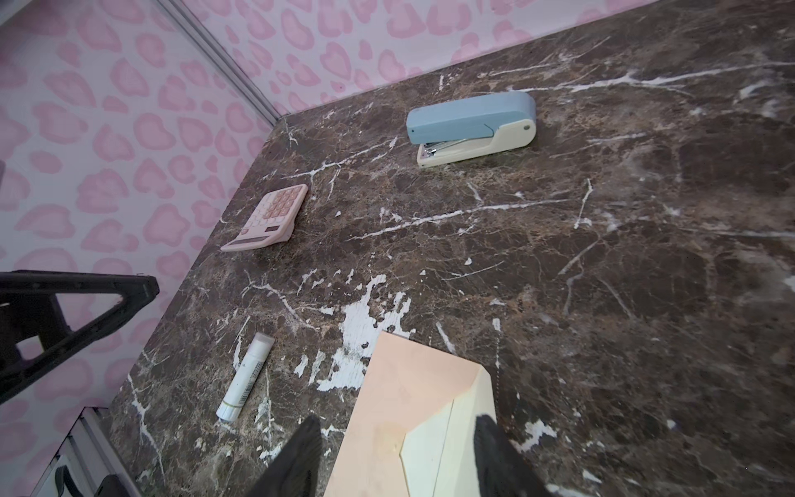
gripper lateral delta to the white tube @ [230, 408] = left 7.7 in
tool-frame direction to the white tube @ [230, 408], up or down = down
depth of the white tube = 13.2 in
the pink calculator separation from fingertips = 17.4 in
